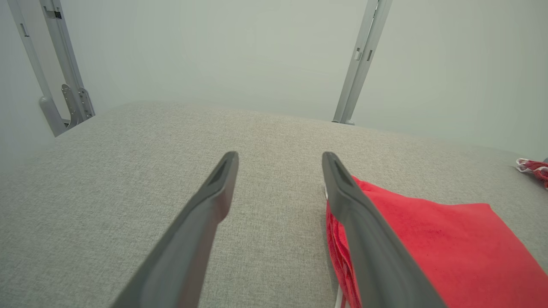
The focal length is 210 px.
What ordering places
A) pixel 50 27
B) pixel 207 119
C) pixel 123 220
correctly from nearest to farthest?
1. pixel 123 220
2. pixel 207 119
3. pixel 50 27

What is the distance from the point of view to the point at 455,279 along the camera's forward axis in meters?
0.16

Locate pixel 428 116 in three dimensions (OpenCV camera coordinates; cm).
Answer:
(55.9, -11.5, 74.7)

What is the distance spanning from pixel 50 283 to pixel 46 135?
0.72m

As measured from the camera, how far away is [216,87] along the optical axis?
28.05 inches

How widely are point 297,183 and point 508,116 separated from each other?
3.178 feet

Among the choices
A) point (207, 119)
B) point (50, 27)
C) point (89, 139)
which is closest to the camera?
point (89, 139)

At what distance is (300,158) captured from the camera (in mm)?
313

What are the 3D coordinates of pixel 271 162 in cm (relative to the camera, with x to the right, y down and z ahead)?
(-0.4, 2.1, 29.7)

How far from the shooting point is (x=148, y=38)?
2.029 ft

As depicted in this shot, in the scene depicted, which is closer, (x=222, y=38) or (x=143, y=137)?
(x=143, y=137)

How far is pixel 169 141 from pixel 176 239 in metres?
0.28

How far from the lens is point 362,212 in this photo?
0.07 metres

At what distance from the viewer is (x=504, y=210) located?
0.28 metres

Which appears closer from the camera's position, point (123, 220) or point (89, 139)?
point (123, 220)

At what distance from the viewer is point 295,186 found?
263mm

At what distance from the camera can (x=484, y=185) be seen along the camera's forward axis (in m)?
0.33

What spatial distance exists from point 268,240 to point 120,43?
29.59 inches

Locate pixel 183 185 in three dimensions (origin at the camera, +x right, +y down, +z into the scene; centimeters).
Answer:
(-10.6, 4.3, 24.2)

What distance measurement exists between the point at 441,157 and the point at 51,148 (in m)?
0.63

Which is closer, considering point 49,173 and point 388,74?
point 49,173

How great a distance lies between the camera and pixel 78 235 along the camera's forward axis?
0.18 meters

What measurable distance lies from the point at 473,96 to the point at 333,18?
0.57 meters
